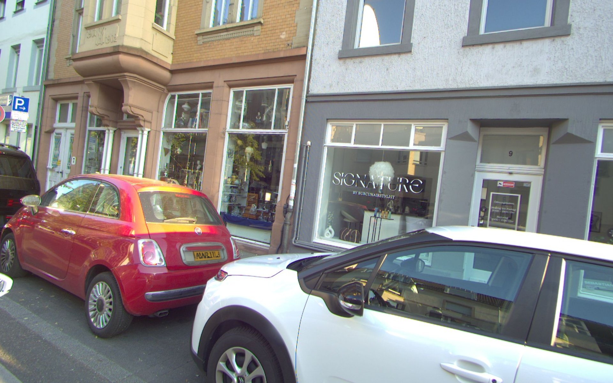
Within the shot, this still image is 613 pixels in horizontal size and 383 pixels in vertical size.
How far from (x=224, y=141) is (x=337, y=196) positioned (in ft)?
10.5

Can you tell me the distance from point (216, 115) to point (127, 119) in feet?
12.6

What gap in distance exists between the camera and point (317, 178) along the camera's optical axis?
6676 millimetres

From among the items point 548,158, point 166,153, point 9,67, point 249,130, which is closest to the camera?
point 548,158

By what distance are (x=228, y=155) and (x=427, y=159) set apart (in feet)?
18.6

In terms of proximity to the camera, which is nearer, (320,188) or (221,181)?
(320,188)

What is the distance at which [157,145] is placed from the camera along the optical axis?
922 cm

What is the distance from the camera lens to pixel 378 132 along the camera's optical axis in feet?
20.8

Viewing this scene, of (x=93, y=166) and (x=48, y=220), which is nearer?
(x=48, y=220)

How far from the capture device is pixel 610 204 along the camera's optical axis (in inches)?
335

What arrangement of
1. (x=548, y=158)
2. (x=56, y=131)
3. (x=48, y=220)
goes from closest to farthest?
1. (x=48, y=220)
2. (x=548, y=158)
3. (x=56, y=131)

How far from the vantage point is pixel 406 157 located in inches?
371

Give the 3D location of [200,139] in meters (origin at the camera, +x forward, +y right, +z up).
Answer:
(15.63, -5.30, 2.89)

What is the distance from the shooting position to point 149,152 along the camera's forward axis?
9.09 meters

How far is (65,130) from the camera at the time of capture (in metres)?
12.1

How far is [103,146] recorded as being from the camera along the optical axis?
36.4 ft

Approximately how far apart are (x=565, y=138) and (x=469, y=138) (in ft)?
4.31

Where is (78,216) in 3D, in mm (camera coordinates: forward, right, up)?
(3459, -2523, -176)

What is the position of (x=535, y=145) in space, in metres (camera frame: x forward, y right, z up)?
(5.43, 3.92, 0.91)

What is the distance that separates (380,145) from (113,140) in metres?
8.30

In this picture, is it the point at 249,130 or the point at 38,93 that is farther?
the point at 38,93

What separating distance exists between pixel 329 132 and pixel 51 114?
475 inches

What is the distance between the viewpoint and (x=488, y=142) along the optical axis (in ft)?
18.9
